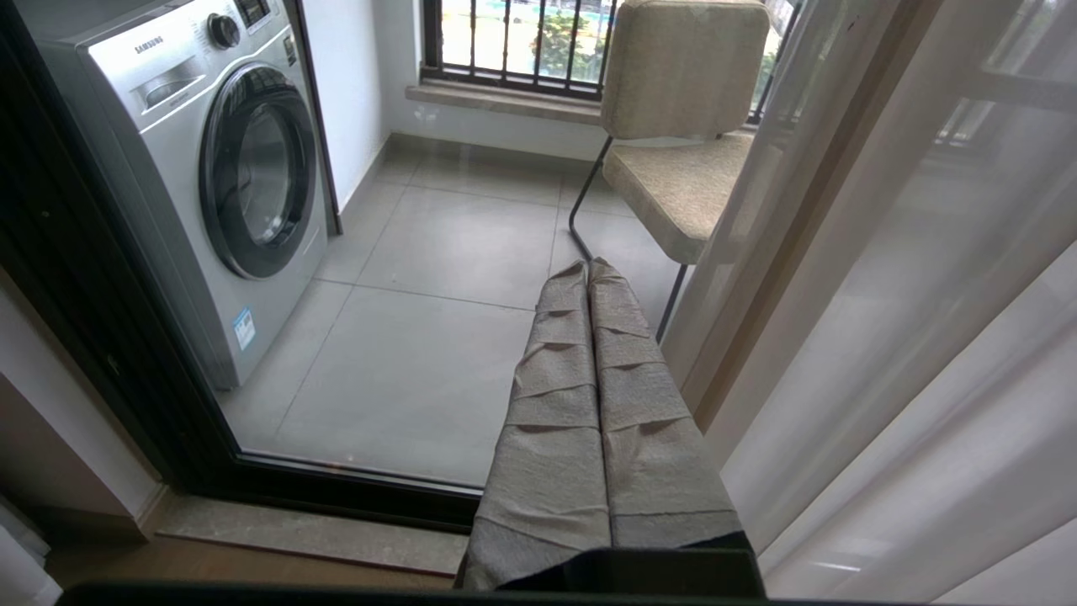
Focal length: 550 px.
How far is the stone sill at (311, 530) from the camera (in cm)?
102.0
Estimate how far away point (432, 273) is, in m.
1.653
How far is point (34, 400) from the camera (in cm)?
78.1
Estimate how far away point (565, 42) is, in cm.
194.3
